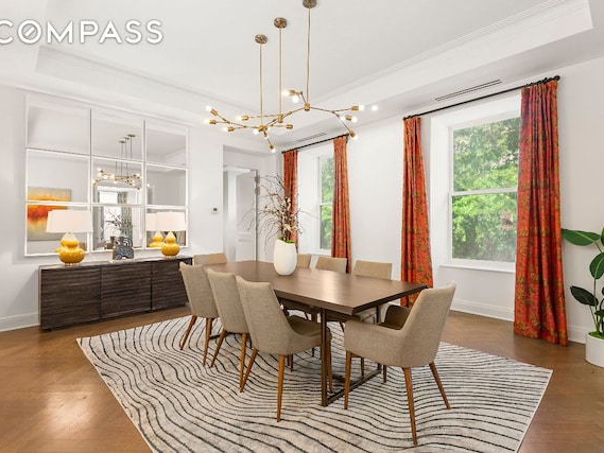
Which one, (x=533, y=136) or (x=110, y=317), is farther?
(x=110, y=317)

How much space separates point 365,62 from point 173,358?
3.80m

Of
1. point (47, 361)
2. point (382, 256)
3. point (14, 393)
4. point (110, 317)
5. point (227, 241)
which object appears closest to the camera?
point (14, 393)

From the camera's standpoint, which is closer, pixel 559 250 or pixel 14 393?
pixel 14 393

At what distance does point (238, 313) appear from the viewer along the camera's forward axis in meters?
2.53

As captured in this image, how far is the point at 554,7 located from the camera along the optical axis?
2.84 meters

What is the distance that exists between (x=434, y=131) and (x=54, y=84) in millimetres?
4790

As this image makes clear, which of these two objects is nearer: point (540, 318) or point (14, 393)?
point (14, 393)

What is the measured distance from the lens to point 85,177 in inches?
176

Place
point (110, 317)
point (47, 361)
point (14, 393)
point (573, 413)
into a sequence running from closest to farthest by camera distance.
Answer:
point (573, 413) < point (14, 393) < point (47, 361) < point (110, 317)

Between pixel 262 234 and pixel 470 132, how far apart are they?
4319 mm

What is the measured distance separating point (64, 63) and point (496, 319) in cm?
594

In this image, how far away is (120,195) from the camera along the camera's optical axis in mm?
4738

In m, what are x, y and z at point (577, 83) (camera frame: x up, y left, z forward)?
(1.46, -2.82, 3.29)

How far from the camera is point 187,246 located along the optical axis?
5.43 metres

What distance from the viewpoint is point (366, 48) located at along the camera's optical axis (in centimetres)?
359

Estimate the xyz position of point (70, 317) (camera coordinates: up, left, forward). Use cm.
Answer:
(-107, 271, 395)

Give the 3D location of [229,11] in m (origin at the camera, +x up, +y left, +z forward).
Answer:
(1.96, 0.65, 3.02)

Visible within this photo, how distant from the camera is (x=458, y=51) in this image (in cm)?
352

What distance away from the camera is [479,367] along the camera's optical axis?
274 cm

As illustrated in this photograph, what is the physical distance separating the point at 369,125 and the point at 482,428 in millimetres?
4331

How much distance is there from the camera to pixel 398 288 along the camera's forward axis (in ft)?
8.04

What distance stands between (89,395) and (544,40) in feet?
15.6
